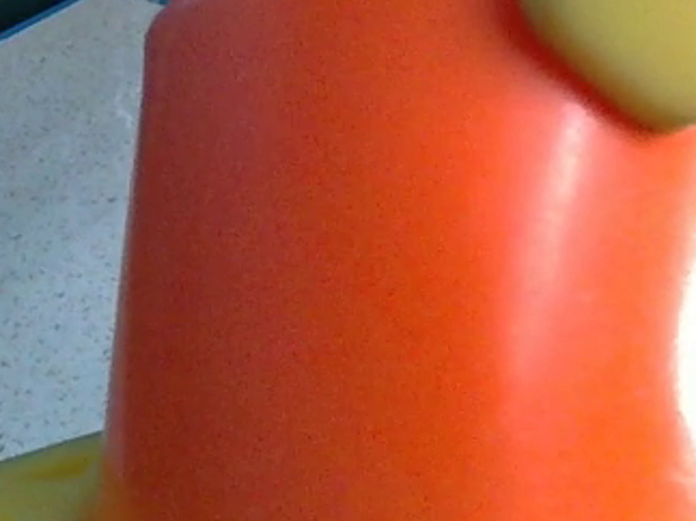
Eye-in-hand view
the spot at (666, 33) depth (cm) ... 4.9
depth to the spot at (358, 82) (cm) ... 5.1
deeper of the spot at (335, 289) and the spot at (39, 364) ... spot at (39, 364)
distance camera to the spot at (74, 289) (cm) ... 45.8
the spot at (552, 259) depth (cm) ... 5.1
